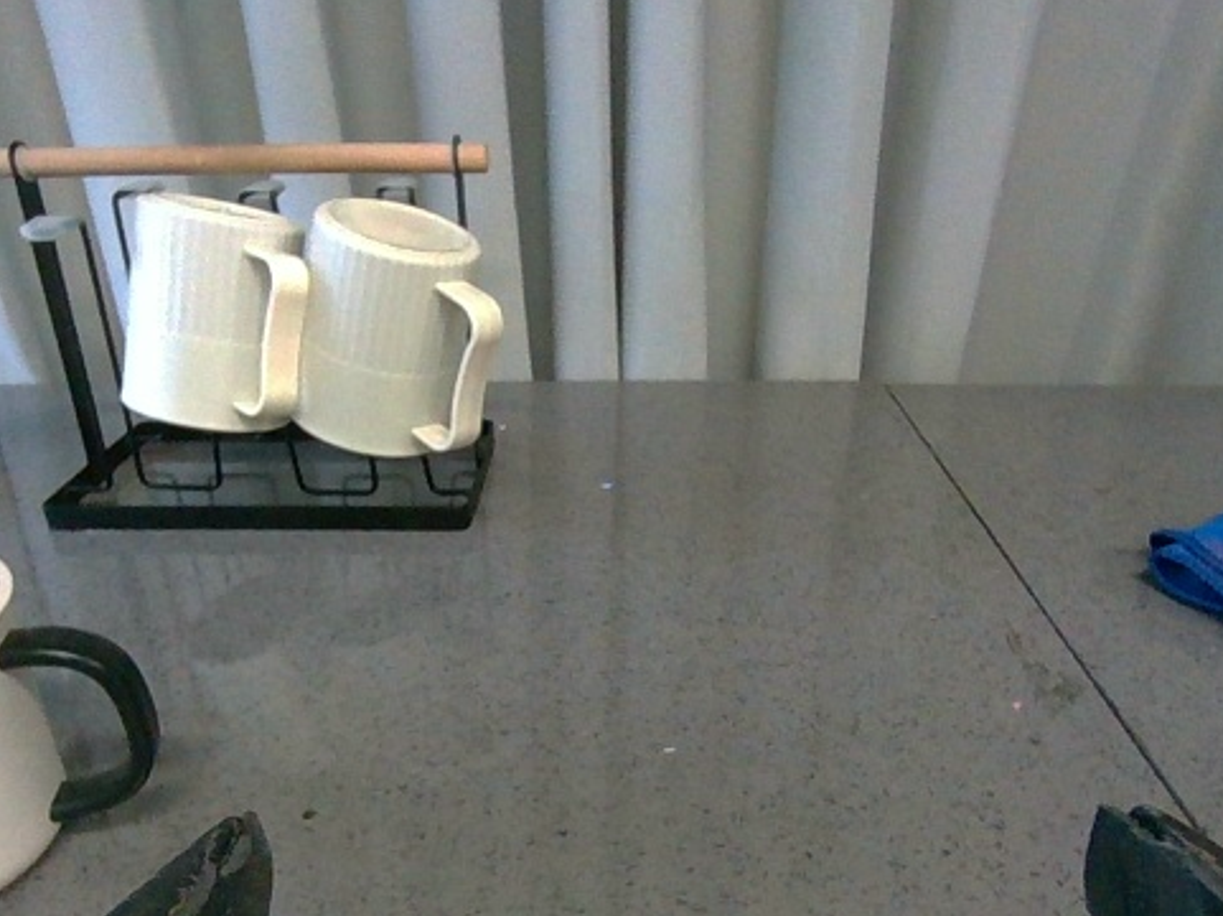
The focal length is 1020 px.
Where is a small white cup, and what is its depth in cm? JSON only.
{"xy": [217, 276], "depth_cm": 45.5}
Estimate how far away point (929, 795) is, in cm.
34.1
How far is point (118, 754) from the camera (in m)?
0.367
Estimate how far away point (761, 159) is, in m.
0.698
